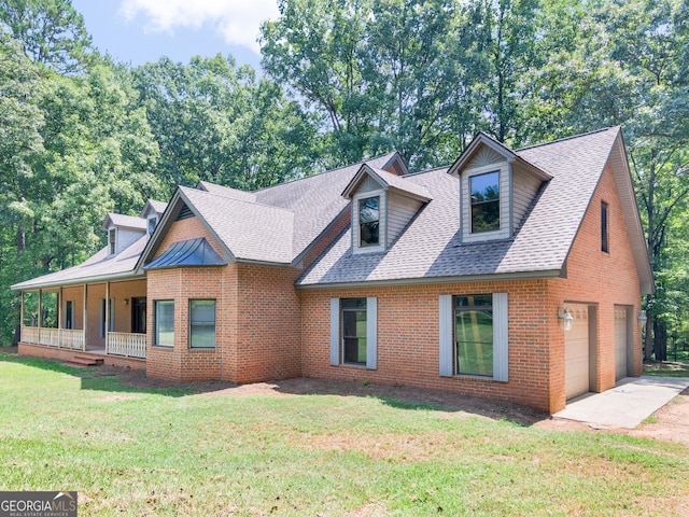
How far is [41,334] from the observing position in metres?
20.9

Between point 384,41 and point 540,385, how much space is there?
26.3 metres

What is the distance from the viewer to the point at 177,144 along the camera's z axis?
3459 cm

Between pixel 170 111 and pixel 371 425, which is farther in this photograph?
pixel 170 111

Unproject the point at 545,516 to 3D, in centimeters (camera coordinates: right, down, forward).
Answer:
(199, 255, 439)

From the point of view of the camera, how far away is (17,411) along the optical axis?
8.74 metres

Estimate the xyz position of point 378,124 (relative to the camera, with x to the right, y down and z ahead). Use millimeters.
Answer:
(2396, -9471, 31391)

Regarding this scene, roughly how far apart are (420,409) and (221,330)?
20.5 feet

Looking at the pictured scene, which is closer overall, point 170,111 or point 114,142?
point 114,142

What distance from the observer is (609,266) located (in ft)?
41.1

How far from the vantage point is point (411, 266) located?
11273 millimetres

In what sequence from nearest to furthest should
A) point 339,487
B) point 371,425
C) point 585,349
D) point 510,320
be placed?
point 339,487
point 371,425
point 510,320
point 585,349

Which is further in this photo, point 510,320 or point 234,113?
point 234,113

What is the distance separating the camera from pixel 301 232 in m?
15.1

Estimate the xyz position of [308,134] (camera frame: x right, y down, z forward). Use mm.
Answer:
(-2631, -9071, 32406)

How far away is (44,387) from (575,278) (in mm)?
13877

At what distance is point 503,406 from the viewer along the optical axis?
29.7 ft

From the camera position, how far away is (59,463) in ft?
18.1

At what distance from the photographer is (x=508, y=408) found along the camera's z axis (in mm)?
8906

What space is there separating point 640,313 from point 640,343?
0.98 metres

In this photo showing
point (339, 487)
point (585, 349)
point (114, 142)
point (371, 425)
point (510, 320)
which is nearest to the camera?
point (339, 487)

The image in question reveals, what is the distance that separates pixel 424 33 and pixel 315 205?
18.2m

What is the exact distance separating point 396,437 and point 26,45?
3924cm
